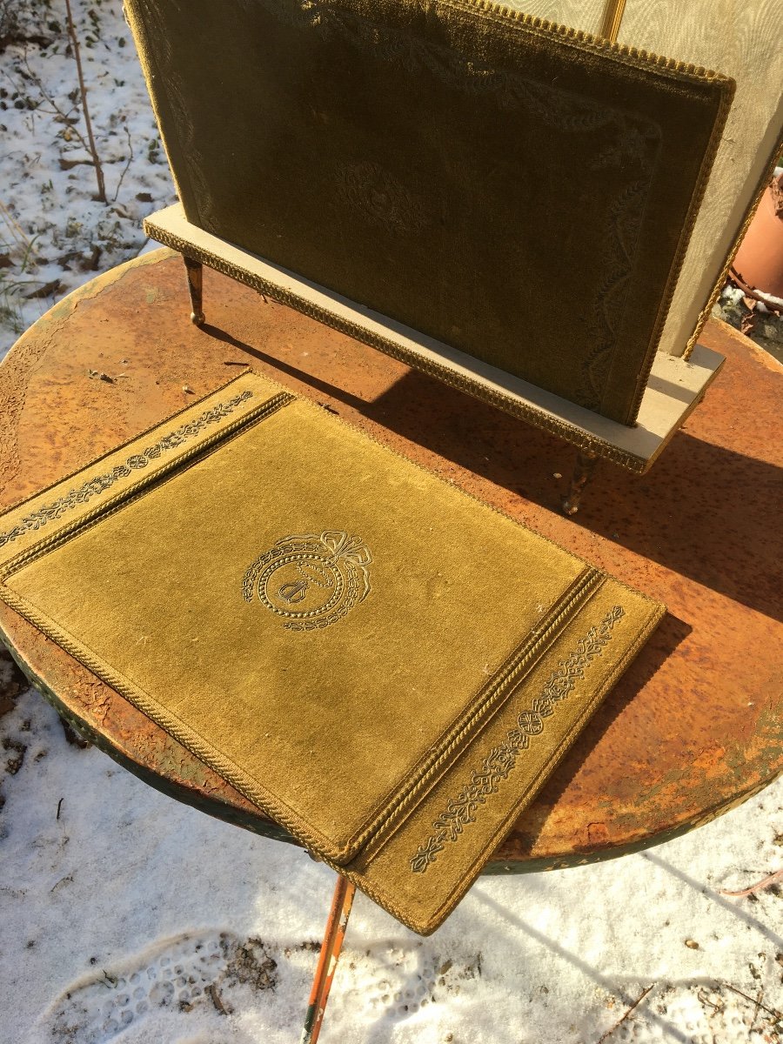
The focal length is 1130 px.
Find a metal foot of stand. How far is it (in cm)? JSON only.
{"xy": [195, 289], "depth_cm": 75.7}
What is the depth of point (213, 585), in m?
0.580
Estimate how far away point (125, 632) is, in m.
0.561
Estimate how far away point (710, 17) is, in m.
0.552
